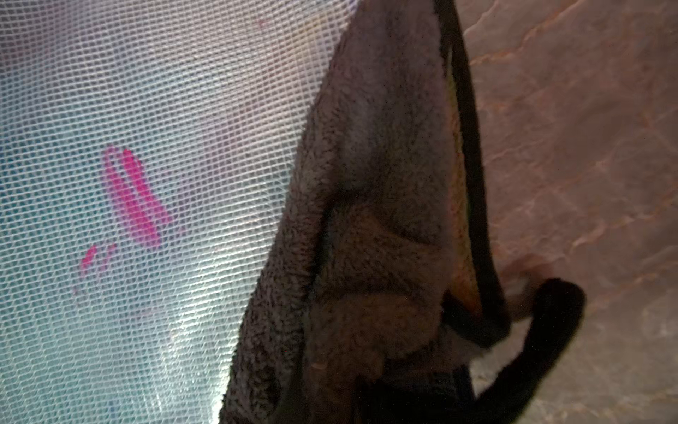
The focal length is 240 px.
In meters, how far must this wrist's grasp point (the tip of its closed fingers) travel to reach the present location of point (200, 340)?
0.060

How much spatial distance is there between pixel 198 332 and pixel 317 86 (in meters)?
0.111

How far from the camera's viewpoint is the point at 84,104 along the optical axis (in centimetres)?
11.3

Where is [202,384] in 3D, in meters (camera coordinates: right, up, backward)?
(-0.058, -0.071, -0.103)

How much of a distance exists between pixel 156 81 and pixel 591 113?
182mm

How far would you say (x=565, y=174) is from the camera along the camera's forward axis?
0.301ft

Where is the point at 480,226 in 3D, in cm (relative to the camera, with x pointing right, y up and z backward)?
(5.7, -0.6, -9.2)

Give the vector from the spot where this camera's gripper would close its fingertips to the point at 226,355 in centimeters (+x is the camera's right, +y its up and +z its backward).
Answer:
(-4.7, -0.8, -0.7)

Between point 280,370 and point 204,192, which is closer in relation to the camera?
point 280,370

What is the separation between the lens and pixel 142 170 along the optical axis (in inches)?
4.24

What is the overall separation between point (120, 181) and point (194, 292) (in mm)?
59

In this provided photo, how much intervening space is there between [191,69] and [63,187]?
0.268 feet

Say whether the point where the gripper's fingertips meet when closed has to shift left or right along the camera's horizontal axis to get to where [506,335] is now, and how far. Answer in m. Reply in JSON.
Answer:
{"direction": "right", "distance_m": 0.065}

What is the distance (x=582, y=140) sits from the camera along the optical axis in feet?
0.300

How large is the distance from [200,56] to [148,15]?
0.034m

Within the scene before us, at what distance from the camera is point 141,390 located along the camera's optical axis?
0.347 feet

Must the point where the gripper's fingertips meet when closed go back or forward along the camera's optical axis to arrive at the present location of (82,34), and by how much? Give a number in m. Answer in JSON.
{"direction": "forward", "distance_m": 0.019}

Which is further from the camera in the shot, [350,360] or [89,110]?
[89,110]

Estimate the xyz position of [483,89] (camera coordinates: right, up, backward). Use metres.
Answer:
(0.060, 0.046, -0.096)

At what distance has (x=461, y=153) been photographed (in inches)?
3.65

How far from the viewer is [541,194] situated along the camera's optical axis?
93 millimetres

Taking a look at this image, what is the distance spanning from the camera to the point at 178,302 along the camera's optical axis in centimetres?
10.5

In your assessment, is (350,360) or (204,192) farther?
(204,192)

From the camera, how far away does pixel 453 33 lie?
0.095 metres
